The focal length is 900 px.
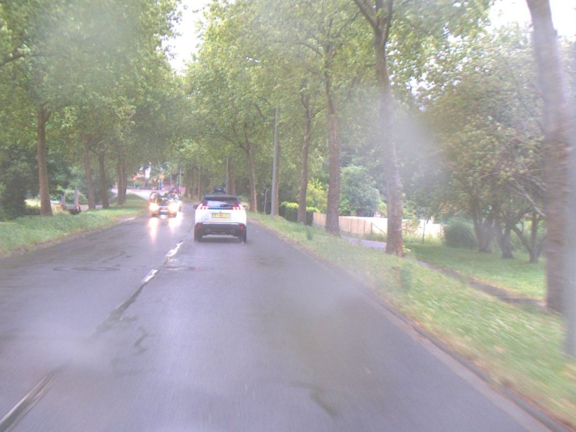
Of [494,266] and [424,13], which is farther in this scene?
[494,266]

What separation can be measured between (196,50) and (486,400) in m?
60.9

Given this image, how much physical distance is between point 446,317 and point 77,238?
22590mm

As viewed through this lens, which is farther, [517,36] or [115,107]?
[115,107]

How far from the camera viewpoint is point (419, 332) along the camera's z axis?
10.7 metres

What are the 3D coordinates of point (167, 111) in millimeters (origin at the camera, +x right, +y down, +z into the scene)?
(-9124, -7523, 67459)

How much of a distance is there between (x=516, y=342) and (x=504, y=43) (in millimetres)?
37672

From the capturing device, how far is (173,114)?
67589 mm

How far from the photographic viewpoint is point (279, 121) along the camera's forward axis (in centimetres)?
6230

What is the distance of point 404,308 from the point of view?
41.0 ft

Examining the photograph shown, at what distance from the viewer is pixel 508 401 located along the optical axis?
709cm

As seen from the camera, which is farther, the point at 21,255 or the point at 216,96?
the point at 216,96

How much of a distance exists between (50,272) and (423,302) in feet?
26.6

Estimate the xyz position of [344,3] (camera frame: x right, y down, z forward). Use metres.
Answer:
(1.72, -6.18, 27.20)

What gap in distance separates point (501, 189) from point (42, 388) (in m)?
33.4

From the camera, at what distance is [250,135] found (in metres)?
68.1

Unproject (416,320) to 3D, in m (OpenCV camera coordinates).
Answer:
(1.62, 1.26, 11.37)

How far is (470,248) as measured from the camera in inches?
2170

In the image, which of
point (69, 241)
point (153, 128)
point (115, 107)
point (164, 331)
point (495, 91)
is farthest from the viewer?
point (153, 128)

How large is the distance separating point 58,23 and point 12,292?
11791mm

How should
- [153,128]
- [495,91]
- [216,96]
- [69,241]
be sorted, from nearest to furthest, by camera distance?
[69,241] → [495,91] → [216,96] → [153,128]

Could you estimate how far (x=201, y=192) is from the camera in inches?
1141

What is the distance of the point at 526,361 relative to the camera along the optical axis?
7981 mm
